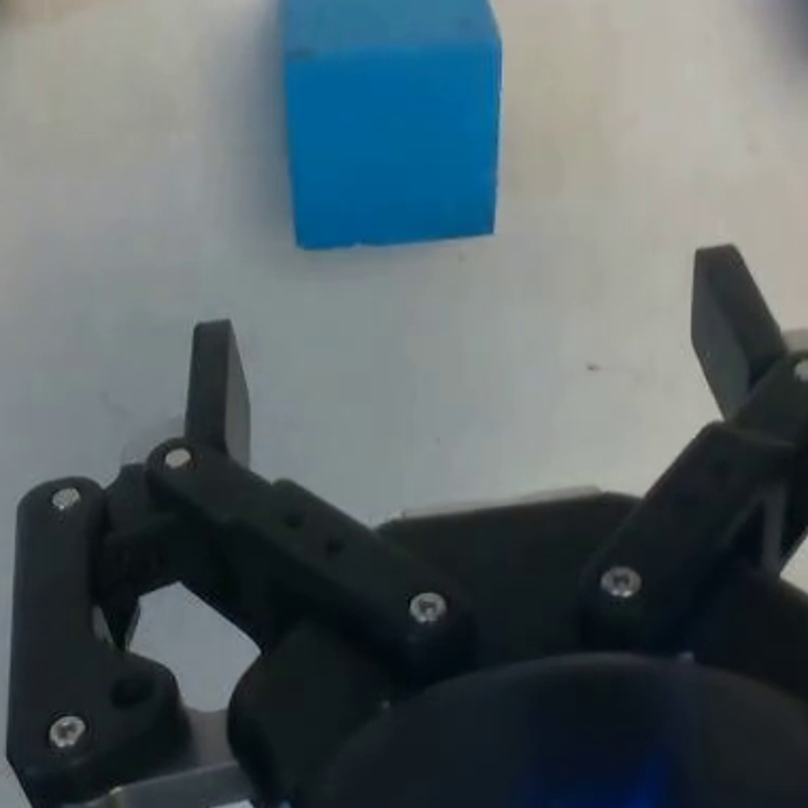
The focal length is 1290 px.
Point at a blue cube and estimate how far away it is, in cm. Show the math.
Location: (392, 56)
Edges: (288, 115), (498, 102)
Span in pixels = sqrt((498 - 288)^2 + (115 - 102)^2) = 210 px
True span ≈ 4.8 cm
Depth = focal length * true span / span in pixels = 1290 * 4.8 / 210 = 29.5 cm
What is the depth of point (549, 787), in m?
0.110
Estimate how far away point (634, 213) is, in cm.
37.1
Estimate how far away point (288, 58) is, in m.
0.292
